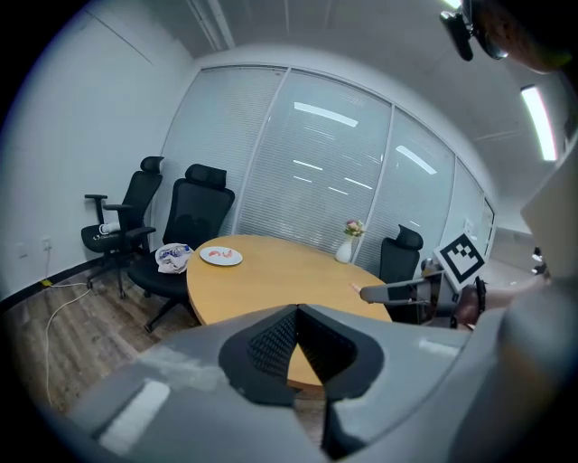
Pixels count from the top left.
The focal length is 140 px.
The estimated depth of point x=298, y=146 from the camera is 99.6 centimeters.
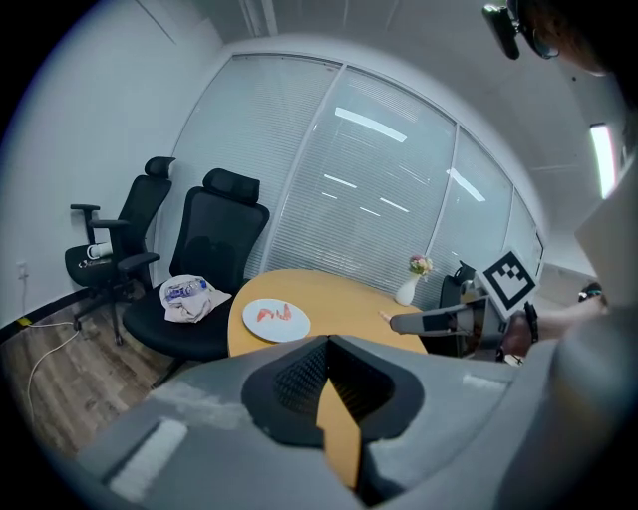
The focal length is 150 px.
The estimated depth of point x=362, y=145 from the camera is 84.4 centimeters.
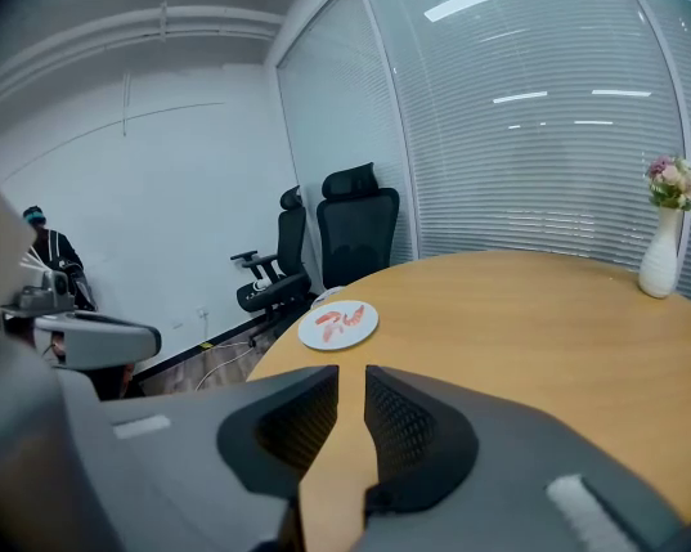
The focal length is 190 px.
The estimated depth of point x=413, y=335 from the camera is 30.3 centimeters.
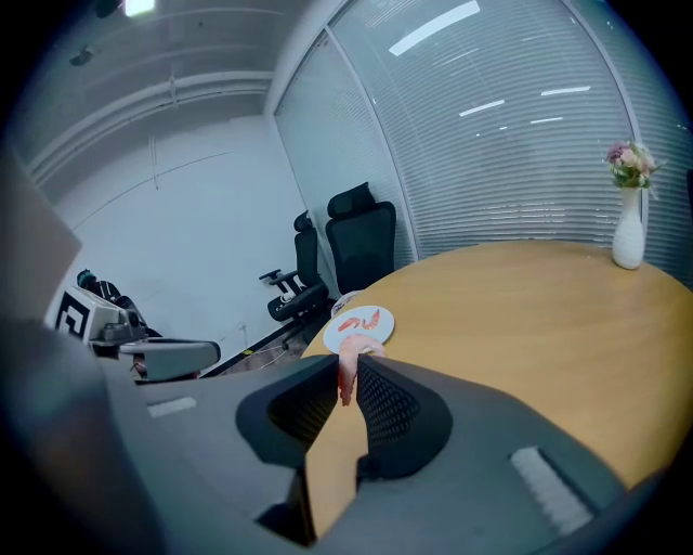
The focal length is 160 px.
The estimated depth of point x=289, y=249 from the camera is 171.2 centimeters.
